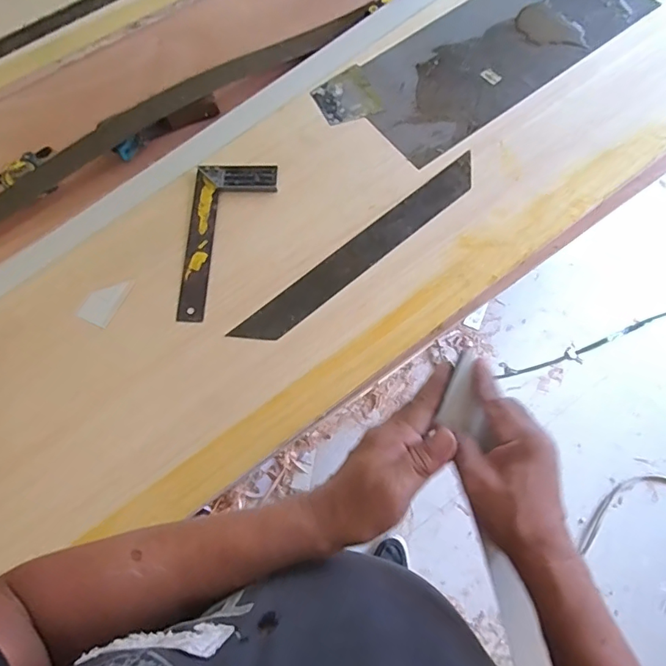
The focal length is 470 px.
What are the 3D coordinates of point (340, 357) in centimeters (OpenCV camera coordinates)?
(1.0, 3.4, 64.3)

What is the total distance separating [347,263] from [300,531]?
1.383 ft

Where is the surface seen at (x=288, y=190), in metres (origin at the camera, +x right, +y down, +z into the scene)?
(-0.069, -0.219, 0.727)

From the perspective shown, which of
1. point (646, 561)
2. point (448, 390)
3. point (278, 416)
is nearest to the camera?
point (448, 390)

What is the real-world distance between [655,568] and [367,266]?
3.933 feet

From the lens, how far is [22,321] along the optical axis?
0.679 m

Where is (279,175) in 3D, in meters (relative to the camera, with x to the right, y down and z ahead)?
(-0.082, -0.244, 0.731)

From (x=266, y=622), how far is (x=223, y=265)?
1.649ft

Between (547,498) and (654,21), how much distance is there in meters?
0.896

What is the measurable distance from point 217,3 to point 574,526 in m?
1.499

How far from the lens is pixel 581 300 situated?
1.478 metres

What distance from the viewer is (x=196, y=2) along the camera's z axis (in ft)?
2.886

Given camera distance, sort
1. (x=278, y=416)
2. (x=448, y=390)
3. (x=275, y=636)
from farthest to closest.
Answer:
(x=278, y=416), (x=448, y=390), (x=275, y=636)

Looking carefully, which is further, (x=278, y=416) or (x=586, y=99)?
(x=586, y=99)

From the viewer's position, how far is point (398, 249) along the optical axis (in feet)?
2.251

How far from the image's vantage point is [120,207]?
727 millimetres

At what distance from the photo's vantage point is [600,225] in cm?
155.1

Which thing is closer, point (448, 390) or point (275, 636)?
point (275, 636)

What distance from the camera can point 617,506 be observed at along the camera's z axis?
4.244 feet

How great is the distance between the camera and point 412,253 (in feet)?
2.244

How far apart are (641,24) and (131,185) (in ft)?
2.936

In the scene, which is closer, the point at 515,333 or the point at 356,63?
the point at 356,63

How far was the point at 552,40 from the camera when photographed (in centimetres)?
80.7
